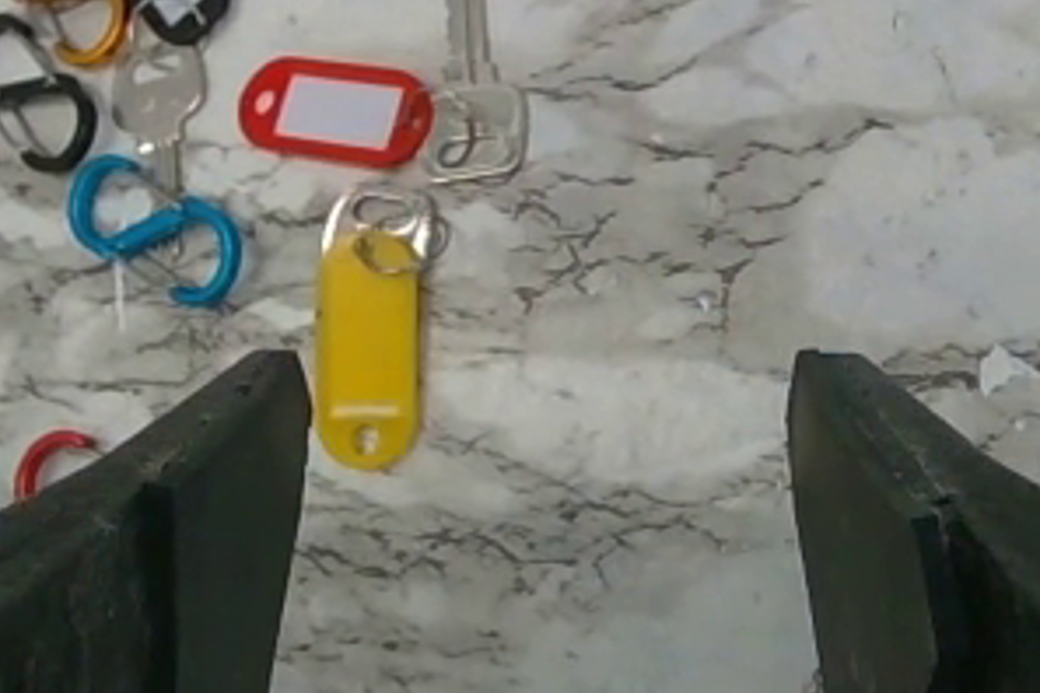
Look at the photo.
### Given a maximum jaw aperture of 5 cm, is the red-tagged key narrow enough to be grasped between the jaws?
Yep

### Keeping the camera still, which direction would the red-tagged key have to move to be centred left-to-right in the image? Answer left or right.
Right

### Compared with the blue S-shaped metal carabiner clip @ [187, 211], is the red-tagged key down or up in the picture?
Up

